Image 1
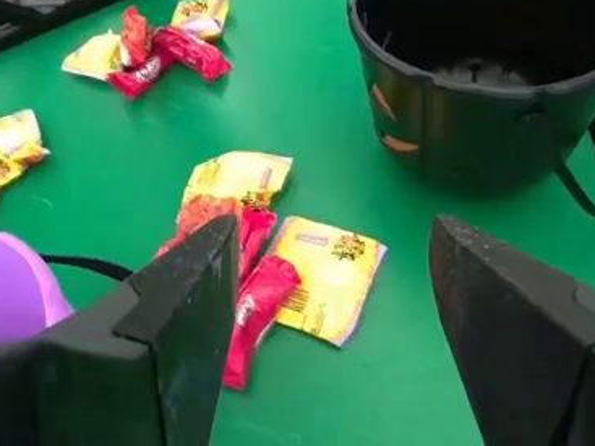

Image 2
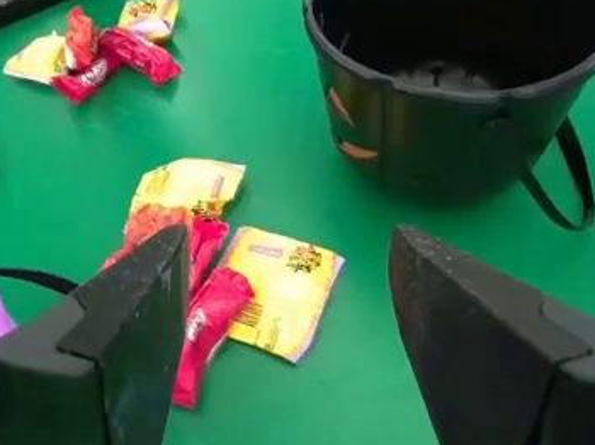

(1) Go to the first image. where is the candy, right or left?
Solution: left
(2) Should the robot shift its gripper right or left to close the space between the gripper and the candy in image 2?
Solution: left
